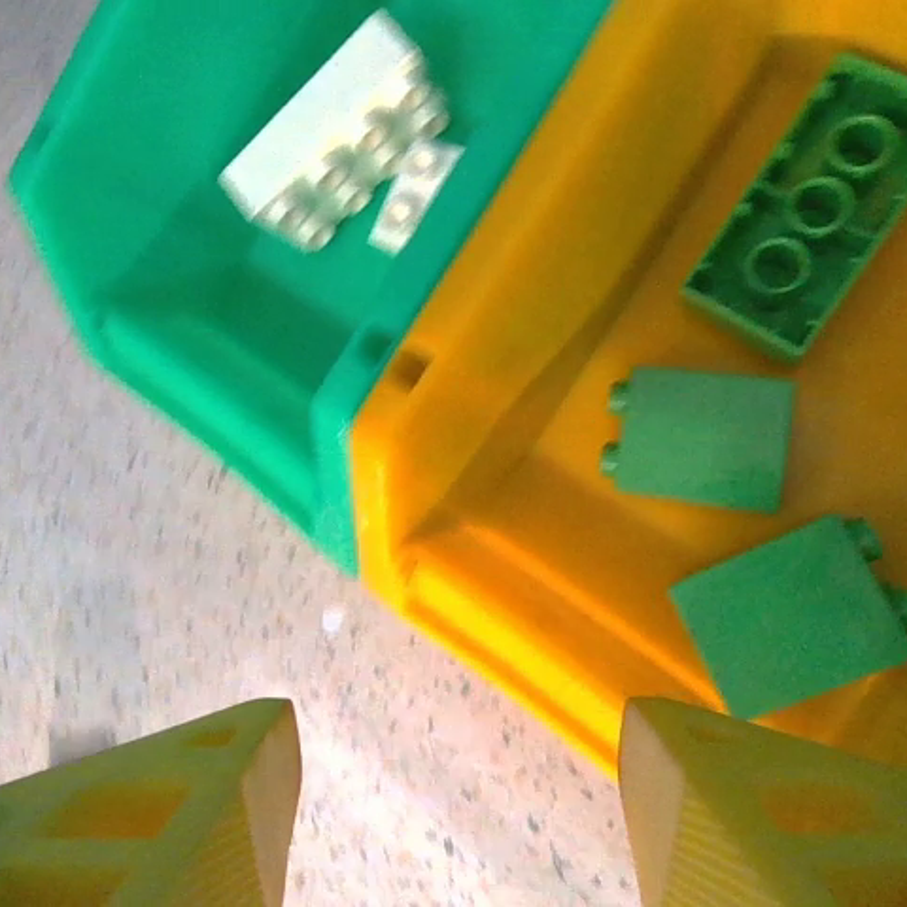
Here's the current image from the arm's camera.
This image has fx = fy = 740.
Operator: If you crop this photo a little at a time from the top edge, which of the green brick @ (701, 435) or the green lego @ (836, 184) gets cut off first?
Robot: the green lego
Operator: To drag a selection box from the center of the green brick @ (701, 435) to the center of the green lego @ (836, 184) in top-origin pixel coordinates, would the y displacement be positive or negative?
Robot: negative
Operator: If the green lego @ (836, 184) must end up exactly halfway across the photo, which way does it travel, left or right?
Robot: left
